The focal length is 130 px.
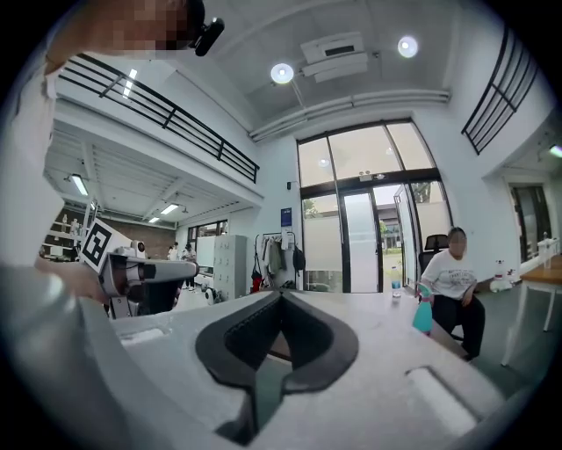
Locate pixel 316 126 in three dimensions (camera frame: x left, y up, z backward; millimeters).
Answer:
(-918, 2807, -3088)

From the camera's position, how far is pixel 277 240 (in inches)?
106.70

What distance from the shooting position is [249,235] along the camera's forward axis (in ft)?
11.605

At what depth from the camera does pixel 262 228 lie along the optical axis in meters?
3.379

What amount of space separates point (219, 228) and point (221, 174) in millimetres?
2694

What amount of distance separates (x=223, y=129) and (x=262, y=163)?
4.710 ft

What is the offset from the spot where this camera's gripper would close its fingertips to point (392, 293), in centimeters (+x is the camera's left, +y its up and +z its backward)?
(-78.1, -41.4, -61.7)

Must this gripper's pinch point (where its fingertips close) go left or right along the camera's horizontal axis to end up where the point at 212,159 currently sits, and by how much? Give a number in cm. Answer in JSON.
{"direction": "left", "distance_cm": 126.8}

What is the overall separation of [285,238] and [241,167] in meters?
2.128

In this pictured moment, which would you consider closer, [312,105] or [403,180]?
[403,180]

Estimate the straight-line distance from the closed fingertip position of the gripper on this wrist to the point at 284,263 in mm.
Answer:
2919

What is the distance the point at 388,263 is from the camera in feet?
8.047

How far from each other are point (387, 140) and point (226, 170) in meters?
3.910

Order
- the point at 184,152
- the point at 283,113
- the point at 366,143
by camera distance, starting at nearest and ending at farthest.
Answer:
the point at 184,152 < the point at 366,143 < the point at 283,113

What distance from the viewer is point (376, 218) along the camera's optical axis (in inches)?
97.52

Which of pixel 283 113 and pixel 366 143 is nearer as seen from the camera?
pixel 366 143

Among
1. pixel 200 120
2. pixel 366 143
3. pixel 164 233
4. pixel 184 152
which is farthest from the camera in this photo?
pixel 164 233

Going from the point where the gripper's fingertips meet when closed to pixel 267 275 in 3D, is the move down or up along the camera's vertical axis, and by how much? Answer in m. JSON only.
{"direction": "down", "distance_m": 0.976}

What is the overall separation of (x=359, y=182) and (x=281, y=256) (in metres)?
2.416

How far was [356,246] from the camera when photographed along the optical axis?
2.603m

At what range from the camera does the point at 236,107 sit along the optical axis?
2.819 m

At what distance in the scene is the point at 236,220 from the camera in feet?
12.695

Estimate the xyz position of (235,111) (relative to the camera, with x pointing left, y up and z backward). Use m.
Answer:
(1.291, 3.178, -2.820)

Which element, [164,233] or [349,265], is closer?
[349,265]

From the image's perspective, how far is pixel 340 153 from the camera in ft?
9.874

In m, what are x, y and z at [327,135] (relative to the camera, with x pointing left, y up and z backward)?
(-1.263, 2.604, -3.217)

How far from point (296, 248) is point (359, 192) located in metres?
1.902
